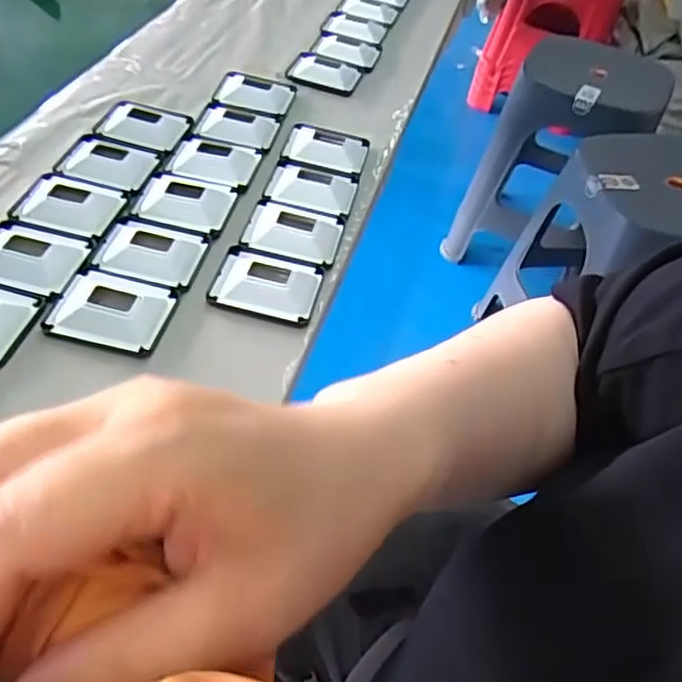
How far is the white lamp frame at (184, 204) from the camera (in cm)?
52.8
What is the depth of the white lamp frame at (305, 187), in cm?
57.0
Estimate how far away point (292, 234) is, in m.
0.529
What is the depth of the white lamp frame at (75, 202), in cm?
51.5
